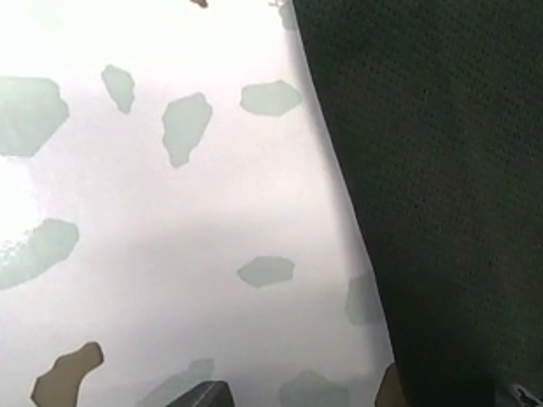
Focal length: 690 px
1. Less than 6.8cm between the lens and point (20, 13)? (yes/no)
no
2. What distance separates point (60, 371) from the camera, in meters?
0.15m
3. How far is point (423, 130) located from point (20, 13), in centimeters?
8cm
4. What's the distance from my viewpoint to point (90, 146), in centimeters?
14cm
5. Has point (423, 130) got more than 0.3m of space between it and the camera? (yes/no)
no
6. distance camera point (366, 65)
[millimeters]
136mm
